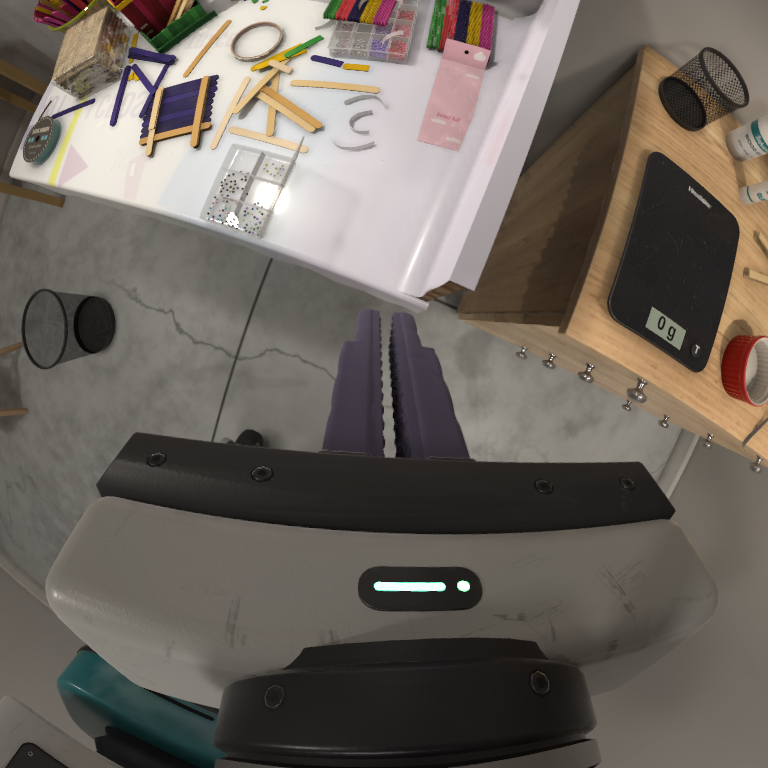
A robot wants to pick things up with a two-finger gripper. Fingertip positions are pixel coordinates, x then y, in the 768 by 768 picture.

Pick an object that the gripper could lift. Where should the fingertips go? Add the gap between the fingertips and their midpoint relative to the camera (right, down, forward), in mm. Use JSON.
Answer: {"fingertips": [[31, 167], [61, 123]], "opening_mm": 90, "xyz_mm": [-552, -390, 363]}

